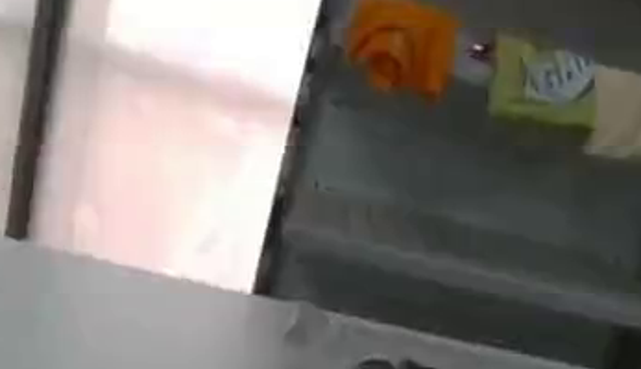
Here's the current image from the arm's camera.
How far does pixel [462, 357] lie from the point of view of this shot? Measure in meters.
0.538 meters.
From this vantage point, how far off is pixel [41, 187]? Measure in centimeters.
172.9 centimeters.
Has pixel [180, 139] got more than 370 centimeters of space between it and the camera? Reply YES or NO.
NO.
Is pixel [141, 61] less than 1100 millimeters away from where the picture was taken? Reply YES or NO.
NO.
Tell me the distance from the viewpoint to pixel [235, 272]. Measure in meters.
1.712 meters.
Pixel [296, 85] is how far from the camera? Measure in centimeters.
162.1 centimeters.
